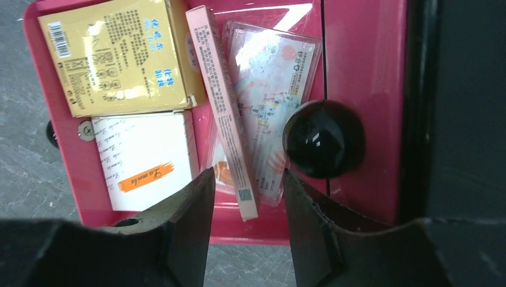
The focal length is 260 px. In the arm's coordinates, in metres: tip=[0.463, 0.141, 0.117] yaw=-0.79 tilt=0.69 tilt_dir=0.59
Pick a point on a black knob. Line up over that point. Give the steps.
Black knob: at (324, 137)
Going straight down, the gripper lands at: (246, 166)
Gap right in the image ≈ 0.020 m
Gap up in the image ≈ 0.031 m
Image right, in the arm's axes = (cos(yaw), sin(yaw)) = (cos(-0.79), sin(-0.79)) = (0.704, -0.710)
Image up, in the arm's axes = (-sin(yaw), cos(yaw)) = (0.710, 0.704)
Move = gap right × image right + gap up × image up = 0.020 × (0.704, -0.710) + 0.031 × (0.710, 0.704) = (0.036, 0.008) m
New position = tip + move = (0.463, 0.141) + (0.036, 0.008) = (0.499, 0.149) m
Length of the move = √(0.036² + 0.008²) = 0.037 m
Lined up before moving (within 0.02 m)? 0.037 ≥ 0.02, so no
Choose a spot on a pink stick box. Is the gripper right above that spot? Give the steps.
Pink stick box: at (204, 31)
Going straight down, the gripper lands at: (246, 166)
Gap right in the image ≈ -0.022 m
Gap up in the image ≈ 0.079 m
Image right, in the arm's axes = (cos(yaw), sin(yaw)) = (cos(-0.79), sin(-0.79)) = (0.704, -0.710)
Image up, in the arm's axes = (-sin(yaw), cos(yaw)) = (0.710, 0.704)
Move = gap right × image right + gap up × image up = -0.022 × (0.704, -0.710) + 0.079 × (0.710, 0.704) = (0.041, 0.071) m
New position = tip + move = (0.463, 0.141) + (0.041, 0.071) = (0.504, 0.212) m
Length of the move = √(0.041² + 0.071²) = 0.082 m
Lined up (within 0.02 m)? 0.082 ≥ 0.02, so no
